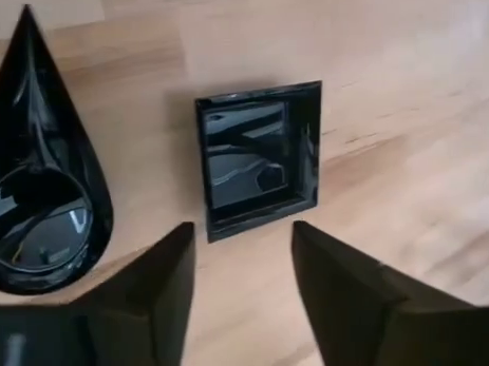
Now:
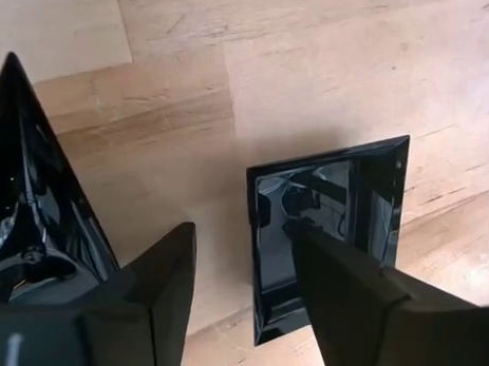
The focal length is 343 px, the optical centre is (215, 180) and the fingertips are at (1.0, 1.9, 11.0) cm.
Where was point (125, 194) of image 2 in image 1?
[103, 122]
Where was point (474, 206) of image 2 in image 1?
[387, 149]
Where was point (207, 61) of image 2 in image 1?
[165, 21]
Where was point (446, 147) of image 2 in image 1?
[362, 96]
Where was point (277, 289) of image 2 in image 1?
[226, 205]
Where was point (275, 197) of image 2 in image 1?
[217, 127]
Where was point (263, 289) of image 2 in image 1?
[214, 205]
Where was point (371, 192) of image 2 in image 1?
[300, 129]
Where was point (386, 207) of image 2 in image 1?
[309, 143]
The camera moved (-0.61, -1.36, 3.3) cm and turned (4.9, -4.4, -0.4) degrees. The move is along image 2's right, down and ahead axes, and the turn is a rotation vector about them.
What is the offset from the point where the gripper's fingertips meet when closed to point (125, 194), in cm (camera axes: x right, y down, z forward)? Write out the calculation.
Match in image 1: (103, 122)
Lens distortion: small
Without the rotation = (103, 122) rotated by (-4.9, 4.4, 0.4) degrees = (133, 152)
Disparity in y = 152 - 194 = -42 px
Pixels from centre = 152 - 180 = -28 px
Depth = (focal length * move down - pixels from centre * move ahead) / disparity = (343 * (-1.36) - (-28) * 3.3) / (-42) = (-466.48 - (-92.4)) / (-42) = -374.08 / (-42) = 8.9 cm
Right of the camera = (x - centre x) * depth / focal length = (125 - 215) * 8.9 / 343 = -2.3 cm
Down from the camera = (y - centre y) * depth / focal length = (194 - 180) * 8.9 / 343 = 0.4 cm
From the fingertips = (right, down, depth) - fingertips = (-2.3, 0.4, 8.9) - (1.0, 1.9, 11.0) = (-3.3, -1.5, -2.1) cm
Between the fingers? no
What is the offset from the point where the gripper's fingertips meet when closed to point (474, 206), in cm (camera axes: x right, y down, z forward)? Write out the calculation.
Match in image 1: (387, 149)
Lens distortion: small
Without the rotation = (387, 149) rotated by (-4.9, 4.4, 0.4) degrees = (421, 179)
Disparity in x = 421 - 474 = -53 px
Pixels from centre = 421 - 215 = 206 px
Depth = (focal length * move right - pixels from centre * move ahead) / disparity = (343 * (-0.61) - 206 * 3.3) / (-53) = (-209.23 - 679.8) / (-53) = -889.03 / (-53) = 16.8 cm
Right of the camera ~ 12.9 cm
Down from the camera ~ 1.3 cm
From the fingertips = (right, down, depth) - fingertips = (12.9, 1.3, 16.8) - (1.0, 1.9, 11.0) = (11.9, -0.6, 5.8) cm
Between the fingers? no
